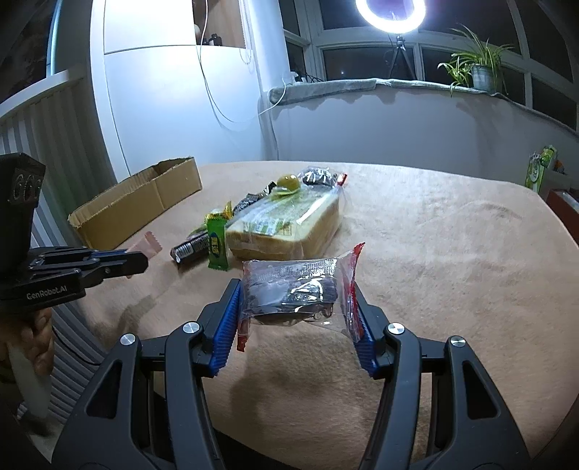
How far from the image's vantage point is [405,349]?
6.0 centimetres

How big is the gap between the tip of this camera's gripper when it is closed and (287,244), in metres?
0.048

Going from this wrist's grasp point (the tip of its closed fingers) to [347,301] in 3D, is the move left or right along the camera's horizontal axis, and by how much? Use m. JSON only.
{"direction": "right", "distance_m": 0.023}

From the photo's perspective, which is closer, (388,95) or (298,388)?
(298,388)

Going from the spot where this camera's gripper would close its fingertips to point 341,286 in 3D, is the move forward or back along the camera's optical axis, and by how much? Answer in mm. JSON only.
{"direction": "back", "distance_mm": 36}

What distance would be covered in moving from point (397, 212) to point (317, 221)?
11.3 cm

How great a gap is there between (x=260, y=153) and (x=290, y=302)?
33.66 inches

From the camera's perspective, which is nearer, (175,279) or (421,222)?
(175,279)

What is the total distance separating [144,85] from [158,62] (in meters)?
0.081

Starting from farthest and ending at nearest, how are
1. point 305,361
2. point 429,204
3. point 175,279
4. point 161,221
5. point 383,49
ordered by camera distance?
point 383,49 > point 161,221 > point 429,204 > point 175,279 > point 305,361

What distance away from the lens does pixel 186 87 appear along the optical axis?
48.4cm

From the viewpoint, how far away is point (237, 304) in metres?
0.098

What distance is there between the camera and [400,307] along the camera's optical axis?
0.135m

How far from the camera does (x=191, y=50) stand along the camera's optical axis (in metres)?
0.449

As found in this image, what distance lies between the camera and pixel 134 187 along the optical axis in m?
0.406

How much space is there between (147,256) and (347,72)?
5.206 ft

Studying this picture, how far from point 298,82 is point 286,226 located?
1073 millimetres

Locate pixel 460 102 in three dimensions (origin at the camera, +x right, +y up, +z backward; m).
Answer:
(0.564, 0.423, -0.489)

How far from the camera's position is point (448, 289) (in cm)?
13.6

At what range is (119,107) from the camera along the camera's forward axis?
330 mm

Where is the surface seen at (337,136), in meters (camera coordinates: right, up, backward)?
(0.172, 0.345, -0.766)

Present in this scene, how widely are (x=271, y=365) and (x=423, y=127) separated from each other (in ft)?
2.617

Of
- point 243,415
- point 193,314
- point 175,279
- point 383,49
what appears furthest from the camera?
point 383,49

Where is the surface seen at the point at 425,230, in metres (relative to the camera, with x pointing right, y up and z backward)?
(0.139, -0.001, -0.202)

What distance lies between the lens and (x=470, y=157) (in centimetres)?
56.6

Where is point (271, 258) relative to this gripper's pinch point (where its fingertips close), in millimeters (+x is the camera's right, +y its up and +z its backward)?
(-17, 13, -52)
